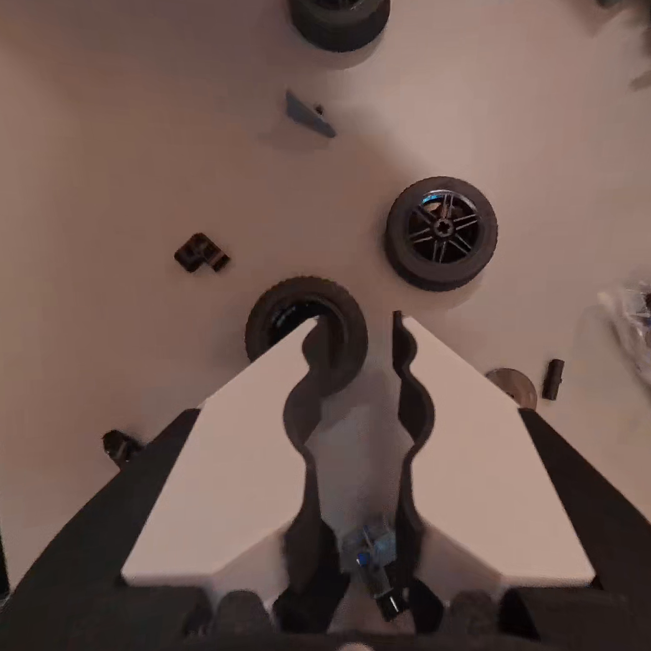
**For the log: distance between point x=202, y=172 and point x=159, y=243, in cm? A rough figure will do. Reply in plain English.**
Measured point to point, point x=202, y=172 and point x=159, y=243 are 3 cm apart.

**Which has the lower depth value, point x=594, y=569 or point x=159, y=243? Reply in plain English.**
Depth-wise, of point x=594, y=569 and point x=159, y=243, the nearer is point x=594, y=569.

**What's the depth of point x=498, y=111 in this frame, in cm? A rough figure will do. Reply in plain English.**
From the lens, point x=498, y=111 is about 19 cm away.

**Tell me how far into the scene point x=356, y=247 sits, measured from the camera. Measure in cm. A rough figure will do. Reply in plain English.**
The estimated depth of point x=356, y=247 from the camera is 19 cm.

**depth of point x=202, y=172
Measure in cm. A rough figure will do. Reply in plain English.**
Seen from the camera, point x=202, y=172 lies at a depth of 20 cm.

**Where along the depth axis is point x=51, y=318, counting from the camera, in cm? A rough figure will do. Reply in plain English.**
The depth at point x=51, y=318 is 19 cm.

